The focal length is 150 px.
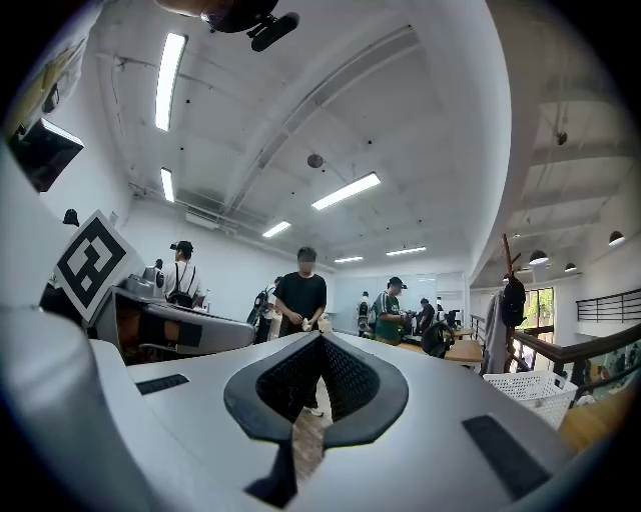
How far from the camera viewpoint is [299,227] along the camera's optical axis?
504.3 centimetres

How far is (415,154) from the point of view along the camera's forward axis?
80.44 inches

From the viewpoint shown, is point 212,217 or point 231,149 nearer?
point 231,149

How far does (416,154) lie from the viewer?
204.2 centimetres

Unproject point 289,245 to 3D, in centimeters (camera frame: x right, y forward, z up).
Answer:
(-116.9, 539.3, 45.4)

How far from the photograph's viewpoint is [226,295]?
4.012 meters

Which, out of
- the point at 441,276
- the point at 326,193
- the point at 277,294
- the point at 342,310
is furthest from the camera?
the point at 342,310

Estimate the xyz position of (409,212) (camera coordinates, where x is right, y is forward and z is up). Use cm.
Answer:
(234.2, 364.9, 122.9)

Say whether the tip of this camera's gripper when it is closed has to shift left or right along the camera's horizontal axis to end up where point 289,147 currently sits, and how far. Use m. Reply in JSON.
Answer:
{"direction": "left", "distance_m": 0.534}

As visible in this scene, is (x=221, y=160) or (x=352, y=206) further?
(x=352, y=206)

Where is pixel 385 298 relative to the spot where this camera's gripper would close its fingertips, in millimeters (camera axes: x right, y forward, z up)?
(874, 1848, -506)

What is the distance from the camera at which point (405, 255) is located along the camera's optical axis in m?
5.156

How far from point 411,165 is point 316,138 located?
174.6 cm

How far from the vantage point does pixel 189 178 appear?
2.557 meters

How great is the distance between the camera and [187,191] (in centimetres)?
299.8

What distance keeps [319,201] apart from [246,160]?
1.571m

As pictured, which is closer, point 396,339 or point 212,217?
point 396,339

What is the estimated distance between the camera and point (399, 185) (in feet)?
9.267

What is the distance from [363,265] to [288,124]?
5.455m

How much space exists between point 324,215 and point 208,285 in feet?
12.834

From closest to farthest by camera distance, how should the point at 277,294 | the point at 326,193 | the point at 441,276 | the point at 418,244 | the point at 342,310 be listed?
the point at 277,294, the point at 326,193, the point at 441,276, the point at 418,244, the point at 342,310

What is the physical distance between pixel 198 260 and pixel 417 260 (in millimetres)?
6970

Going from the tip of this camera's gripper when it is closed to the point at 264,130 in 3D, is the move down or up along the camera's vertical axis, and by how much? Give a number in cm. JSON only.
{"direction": "up", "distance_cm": 191.5}

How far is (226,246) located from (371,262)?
5.264 meters

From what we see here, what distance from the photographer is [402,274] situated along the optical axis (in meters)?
5.046

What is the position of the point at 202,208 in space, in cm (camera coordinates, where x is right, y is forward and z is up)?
(-303.2, 315.2, 126.3)

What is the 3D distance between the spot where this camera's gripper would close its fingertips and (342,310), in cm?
648.1
